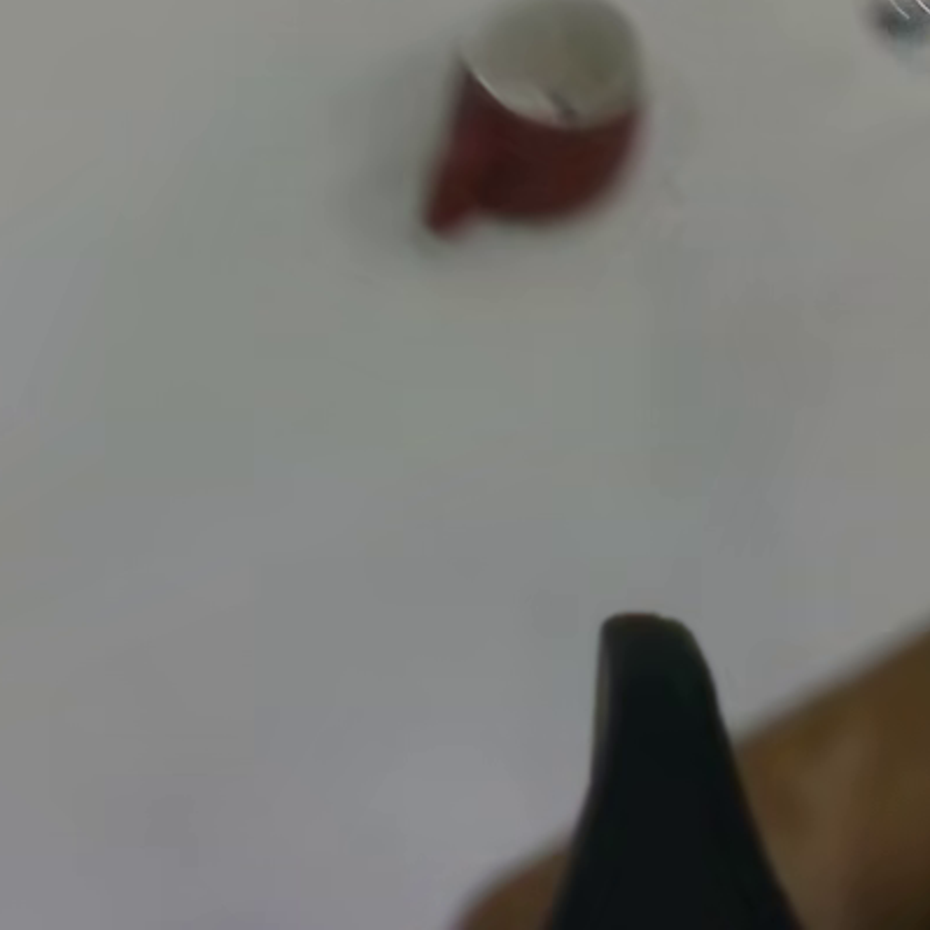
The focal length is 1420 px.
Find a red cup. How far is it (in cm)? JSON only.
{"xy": [546, 124], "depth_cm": 59.6}
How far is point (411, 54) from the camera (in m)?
0.71
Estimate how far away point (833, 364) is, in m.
0.63
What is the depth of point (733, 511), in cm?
60.0
